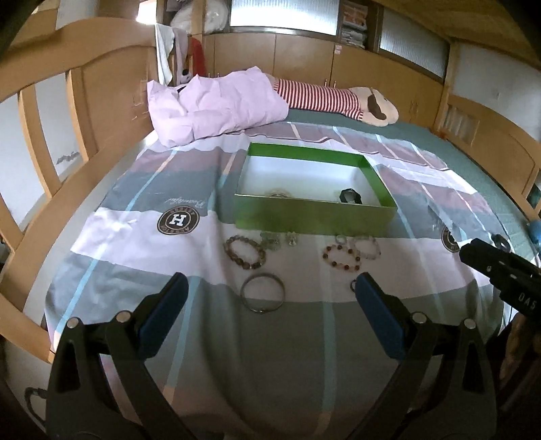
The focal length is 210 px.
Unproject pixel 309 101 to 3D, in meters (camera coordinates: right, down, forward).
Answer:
(0.215, -0.628, 1.022)

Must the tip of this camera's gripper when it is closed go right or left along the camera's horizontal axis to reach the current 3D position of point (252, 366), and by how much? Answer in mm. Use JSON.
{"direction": "left", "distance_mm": 20}

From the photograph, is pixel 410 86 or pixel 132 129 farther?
pixel 410 86

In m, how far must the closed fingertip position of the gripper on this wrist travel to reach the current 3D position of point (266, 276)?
0.162

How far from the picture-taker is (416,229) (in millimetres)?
374

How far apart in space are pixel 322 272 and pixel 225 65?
1.336 m

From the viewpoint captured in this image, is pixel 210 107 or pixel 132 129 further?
pixel 210 107

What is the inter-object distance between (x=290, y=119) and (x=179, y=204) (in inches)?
27.38

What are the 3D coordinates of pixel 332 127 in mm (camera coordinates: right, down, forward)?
(266, -375, 816)

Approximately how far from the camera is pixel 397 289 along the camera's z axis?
10.59 inches

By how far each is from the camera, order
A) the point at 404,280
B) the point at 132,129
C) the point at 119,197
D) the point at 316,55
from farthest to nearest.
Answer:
1. the point at 316,55
2. the point at 132,129
3. the point at 119,197
4. the point at 404,280

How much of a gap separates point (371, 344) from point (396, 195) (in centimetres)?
39.2

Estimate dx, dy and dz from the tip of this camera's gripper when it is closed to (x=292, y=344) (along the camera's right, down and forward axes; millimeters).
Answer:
(26, 119, 81)

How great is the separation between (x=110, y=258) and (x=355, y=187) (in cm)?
53.4

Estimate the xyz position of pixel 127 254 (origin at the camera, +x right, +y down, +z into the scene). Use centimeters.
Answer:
(-23.7, 6.6, 28.1)

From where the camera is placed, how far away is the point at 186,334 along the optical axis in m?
0.204

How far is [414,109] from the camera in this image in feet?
3.993

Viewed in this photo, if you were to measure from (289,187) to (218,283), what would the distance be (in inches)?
10.50

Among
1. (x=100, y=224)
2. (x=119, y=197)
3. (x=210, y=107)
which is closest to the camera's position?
(x=100, y=224)

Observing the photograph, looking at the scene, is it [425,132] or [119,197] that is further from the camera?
[425,132]

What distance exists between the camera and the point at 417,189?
1.519 feet

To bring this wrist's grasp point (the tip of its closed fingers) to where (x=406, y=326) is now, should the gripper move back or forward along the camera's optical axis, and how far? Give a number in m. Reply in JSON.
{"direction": "back", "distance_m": 0.071}

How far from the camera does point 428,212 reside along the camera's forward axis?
420 mm

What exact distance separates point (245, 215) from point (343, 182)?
279 millimetres

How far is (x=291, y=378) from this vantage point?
0.179 meters

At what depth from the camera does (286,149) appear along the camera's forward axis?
1.509 feet

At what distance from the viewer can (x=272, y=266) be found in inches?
11.71
